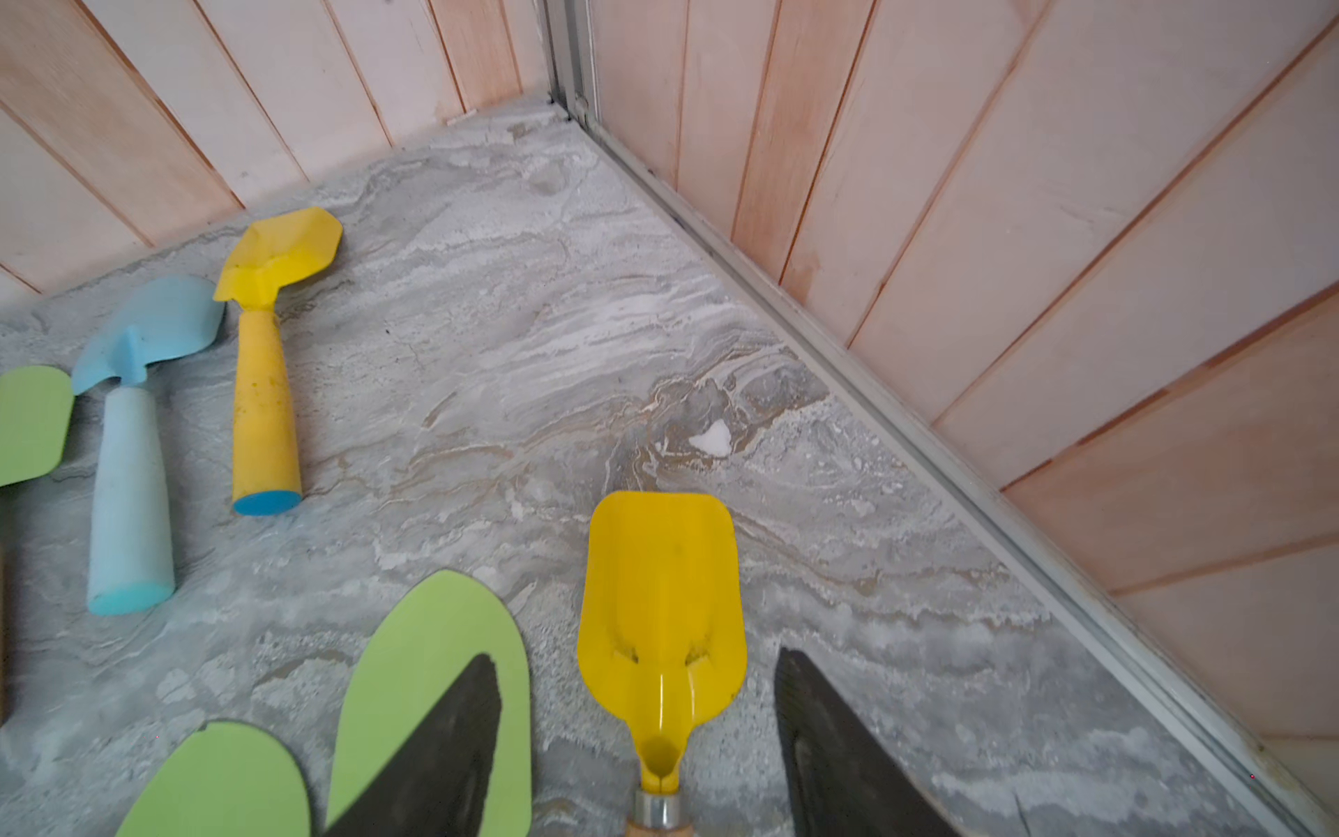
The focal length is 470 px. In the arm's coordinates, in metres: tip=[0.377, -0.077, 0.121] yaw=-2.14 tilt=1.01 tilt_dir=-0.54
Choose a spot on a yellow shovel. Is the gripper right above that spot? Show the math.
Yellow shovel: pixel (663, 609)
Going straight down, the gripper lands at: (657, 697)
Error right in the picture ≈ 0.003 m
Error up in the picture ≈ 0.029 m
Picture right, in the arm's axes = (cos(yaw), sin(yaw)) = (cos(-2.14), sin(-2.14)) = (-0.539, -0.842)
Picture up, in the arm's axes = (-sin(yaw), cos(yaw)) = (0.842, -0.539)
Move = error right · picture right + error up · picture up = 0.003 · (-0.539, -0.842) + 0.029 · (0.842, -0.539) = (0.023, -0.018) m
New position = tip + move = (0.377, -0.077) + (0.023, -0.018) = (0.400, -0.095) m
Distance to move = √(0.023² + (-0.018)²) = 0.029 m
Lined up (within 0.02 m)? 0.029 ≥ 0.02, so no
